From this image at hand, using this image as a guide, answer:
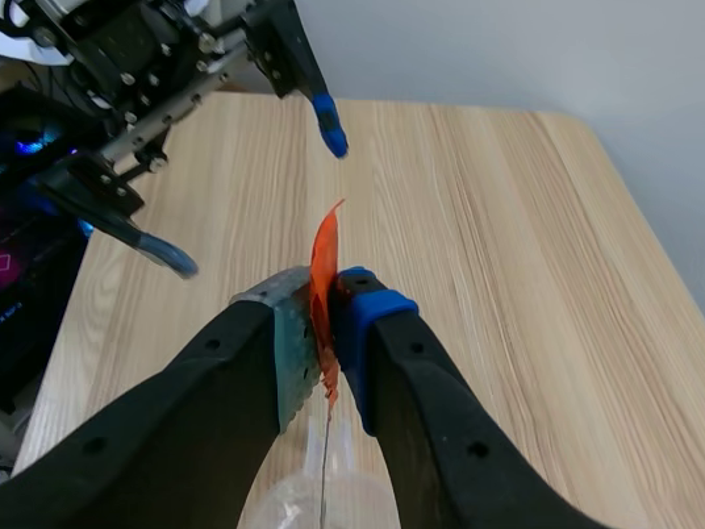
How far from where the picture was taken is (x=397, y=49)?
2.555ft

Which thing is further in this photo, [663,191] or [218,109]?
[663,191]

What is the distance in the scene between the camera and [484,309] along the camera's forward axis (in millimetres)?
480

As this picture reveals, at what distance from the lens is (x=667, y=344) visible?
47.1 centimetres

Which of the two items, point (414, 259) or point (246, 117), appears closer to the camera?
point (414, 259)

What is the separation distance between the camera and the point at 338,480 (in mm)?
367

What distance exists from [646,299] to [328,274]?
0.492 m

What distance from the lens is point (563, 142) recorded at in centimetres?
67.3

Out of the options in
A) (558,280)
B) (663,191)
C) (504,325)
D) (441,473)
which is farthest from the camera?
(663,191)

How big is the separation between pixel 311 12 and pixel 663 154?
1.822ft

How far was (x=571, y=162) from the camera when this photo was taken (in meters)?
0.646

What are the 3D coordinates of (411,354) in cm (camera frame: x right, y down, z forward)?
(1.0, 1.5, 8.7)

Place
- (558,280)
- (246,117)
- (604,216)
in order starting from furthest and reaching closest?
(246,117)
(604,216)
(558,280)

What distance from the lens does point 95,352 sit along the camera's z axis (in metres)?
0.419

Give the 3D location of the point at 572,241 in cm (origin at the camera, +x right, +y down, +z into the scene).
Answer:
(24.1, -2.5, 55.2)

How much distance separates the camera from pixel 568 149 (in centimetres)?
66.5

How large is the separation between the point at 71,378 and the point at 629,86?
2.322 ft

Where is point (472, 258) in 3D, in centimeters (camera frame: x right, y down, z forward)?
(12.3, -0.6, 52.2)

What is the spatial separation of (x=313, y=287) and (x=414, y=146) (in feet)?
1.791

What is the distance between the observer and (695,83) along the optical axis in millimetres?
613

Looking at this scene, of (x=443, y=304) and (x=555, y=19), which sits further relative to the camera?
(x=555, y=19)

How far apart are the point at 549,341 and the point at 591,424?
0.082 meters

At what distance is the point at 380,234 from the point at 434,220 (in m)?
0.065
